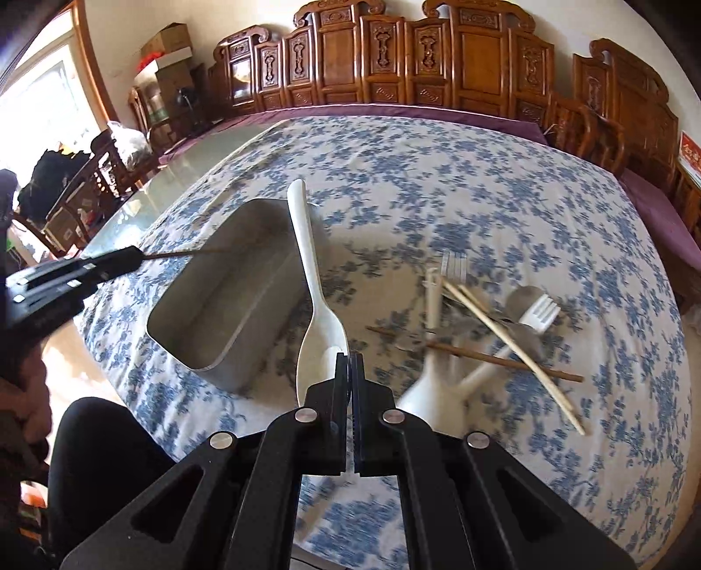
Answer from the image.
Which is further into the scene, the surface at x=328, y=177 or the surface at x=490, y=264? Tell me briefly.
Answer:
It's the surface at x=328, y=177.
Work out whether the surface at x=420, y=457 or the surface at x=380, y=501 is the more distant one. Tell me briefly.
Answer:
The surface at x=380, y=501 is more distant.
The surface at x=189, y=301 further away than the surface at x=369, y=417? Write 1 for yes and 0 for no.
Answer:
1
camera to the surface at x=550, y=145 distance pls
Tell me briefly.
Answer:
The depth is 27.5 inches.
